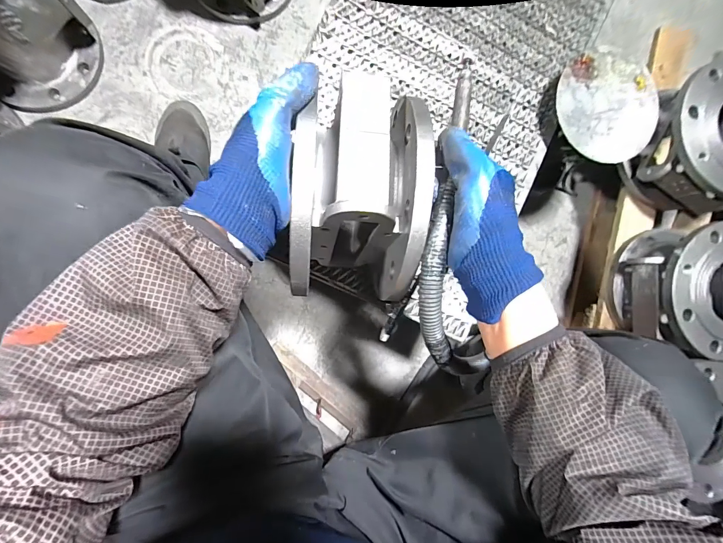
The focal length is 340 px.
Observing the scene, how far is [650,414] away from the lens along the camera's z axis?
236mm

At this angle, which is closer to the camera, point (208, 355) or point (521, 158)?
point (208, 355)

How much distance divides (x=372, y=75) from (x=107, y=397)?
0.495 metres

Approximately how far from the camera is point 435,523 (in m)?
0.312

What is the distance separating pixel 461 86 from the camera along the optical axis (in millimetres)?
327

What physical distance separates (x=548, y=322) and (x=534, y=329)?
0.042ft

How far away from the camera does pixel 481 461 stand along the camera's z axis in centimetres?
31.5

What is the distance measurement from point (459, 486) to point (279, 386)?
21.3 centimetres

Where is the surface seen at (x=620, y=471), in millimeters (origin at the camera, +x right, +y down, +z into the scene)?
(164, 126, 213)

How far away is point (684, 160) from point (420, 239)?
1.688ft

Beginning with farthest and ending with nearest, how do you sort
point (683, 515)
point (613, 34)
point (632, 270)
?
point (613, 34)
point (632, 270)
point (683, 515)

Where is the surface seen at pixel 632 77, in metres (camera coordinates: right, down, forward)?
(0.396, -0.282, 0.491)

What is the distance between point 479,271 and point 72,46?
2.547 feet

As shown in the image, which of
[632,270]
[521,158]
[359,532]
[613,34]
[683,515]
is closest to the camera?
[683,515]

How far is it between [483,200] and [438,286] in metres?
0.080

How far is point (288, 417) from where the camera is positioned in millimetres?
369

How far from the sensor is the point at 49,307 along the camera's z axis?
0.199 m

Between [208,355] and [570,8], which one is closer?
[208,355]

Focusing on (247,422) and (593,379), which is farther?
(247,422)

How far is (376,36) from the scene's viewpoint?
0.491 m

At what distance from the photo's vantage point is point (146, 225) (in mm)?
201

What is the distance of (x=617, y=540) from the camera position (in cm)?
20.1

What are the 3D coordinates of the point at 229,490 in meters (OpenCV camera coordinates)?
(-0.112, 0.184, 0.284)
